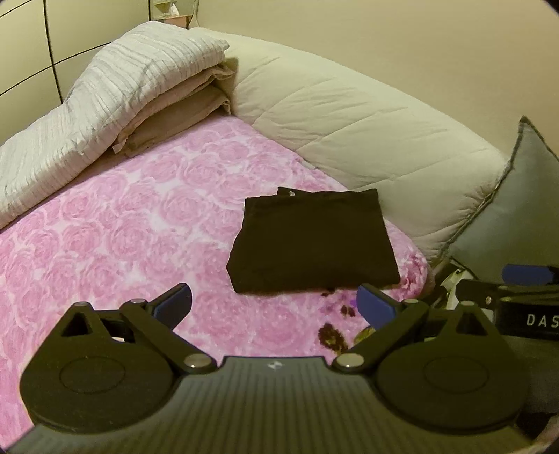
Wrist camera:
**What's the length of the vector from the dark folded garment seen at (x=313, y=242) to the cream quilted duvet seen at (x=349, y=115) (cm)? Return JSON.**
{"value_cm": 33}

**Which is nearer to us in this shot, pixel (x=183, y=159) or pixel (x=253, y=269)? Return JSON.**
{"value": "pixel (x=253, y=269)"}

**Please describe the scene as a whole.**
The scene is a bed covered with a pink and white patterned sheet, with a folded dark cloth lying on it. Puffy white and cream bedding lies along the far side and to the left, and a grey padded item stands at the right edge. The black jaws of a gripper extend into view from the bottom.

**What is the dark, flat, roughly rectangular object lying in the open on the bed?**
It is a folded piece of dark fabric, possibly a garment.

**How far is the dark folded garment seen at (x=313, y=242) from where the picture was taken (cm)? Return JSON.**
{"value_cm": 52}

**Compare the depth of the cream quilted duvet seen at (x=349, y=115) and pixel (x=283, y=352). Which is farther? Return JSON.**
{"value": "cream quilted duvet seen at (x=349, y=115)"}

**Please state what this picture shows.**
The picture shows a black gripper above a bed with pink patterned bedding, on which a dark folded cloth item lies.

